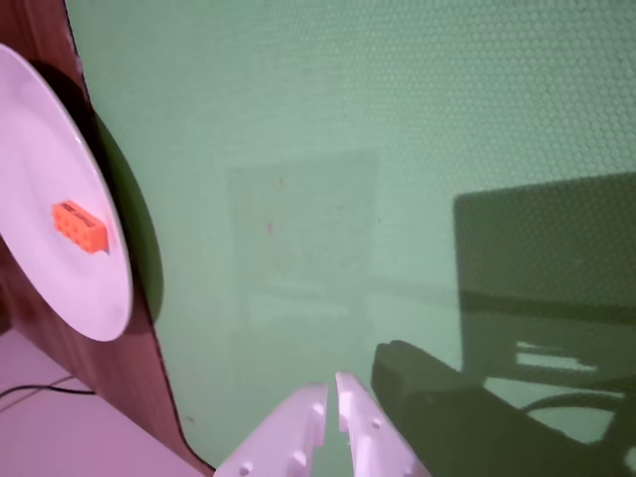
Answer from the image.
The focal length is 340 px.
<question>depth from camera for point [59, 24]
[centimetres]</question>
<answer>17.0 cm</answer>
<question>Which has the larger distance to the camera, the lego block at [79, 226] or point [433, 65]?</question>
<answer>the lego block at [79, 226]</answer>
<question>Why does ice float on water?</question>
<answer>Ice floats because it is less dense than liquid water.</answer>
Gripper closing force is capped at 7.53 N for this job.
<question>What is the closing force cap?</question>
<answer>7.53 N.</answer>
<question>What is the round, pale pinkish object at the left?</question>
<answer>A plate.</answer>
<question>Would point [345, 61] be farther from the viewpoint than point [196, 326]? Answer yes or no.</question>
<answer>no</answer>
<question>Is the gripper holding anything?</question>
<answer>No, the gripper isn't holding anything.</answer>
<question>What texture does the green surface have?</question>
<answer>It has a fine woven or dotted texture.</answer>
